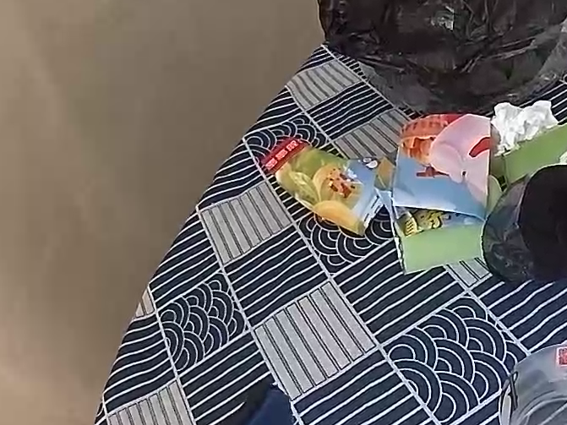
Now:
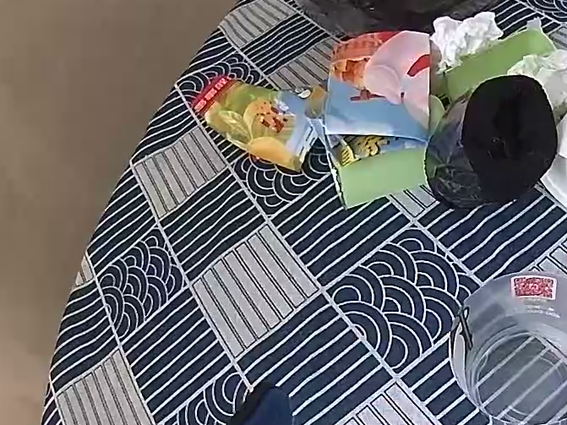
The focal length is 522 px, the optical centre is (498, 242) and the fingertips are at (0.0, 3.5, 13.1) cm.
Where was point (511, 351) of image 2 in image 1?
[550, 413]
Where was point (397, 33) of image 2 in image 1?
[461, 115]
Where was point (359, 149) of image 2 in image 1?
[422, 222]
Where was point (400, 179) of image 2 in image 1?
[458, 251]
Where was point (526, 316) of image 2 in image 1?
[565, 382]
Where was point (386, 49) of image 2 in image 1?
[451, 130]
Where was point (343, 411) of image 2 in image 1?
out of view
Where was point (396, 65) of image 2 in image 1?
[459, 146]
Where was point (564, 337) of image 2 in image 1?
out of view
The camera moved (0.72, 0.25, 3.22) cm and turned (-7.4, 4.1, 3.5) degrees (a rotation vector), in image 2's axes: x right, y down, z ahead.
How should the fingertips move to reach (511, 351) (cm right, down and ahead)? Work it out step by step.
In image 1: (550, 413)
Lens distortion: too large to triangulate
Depth by eye ≈ 23.1 cm
Right of the camera = (x - centre x) × depth / focal length = (511 - 498) × 23.1 / 522 = 0.6 cm
Down from the camera = (y - centre y) × depth / focal length = (351 - 242) × 23.1 / 522 = 4.8 cm
Offset = (right, down, depth) - fingertips = (0.6, 4.8, 23.1) - (0.0, 3.5, 13.1) = (0.6, 1.3, 10.0) cm
Would closing now pinch that exact spot? no
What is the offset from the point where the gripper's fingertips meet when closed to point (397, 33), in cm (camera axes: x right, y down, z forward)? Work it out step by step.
In image 1: (461, 115)
Lens distortion: too large to triangulate
Depth by eye ≈ 32.0 cm
Right of the camera ≈ -6.6 cm
Down from the camera ≈ -13.8 cm
Offset = (right, down, depth) - fingertips = (-6.6, -13.8, 32.0) - (0.0, 3.5, 13.1) = (-6.6, -17.3, 18.9) cm
Would closing now pinch that exact spot? no
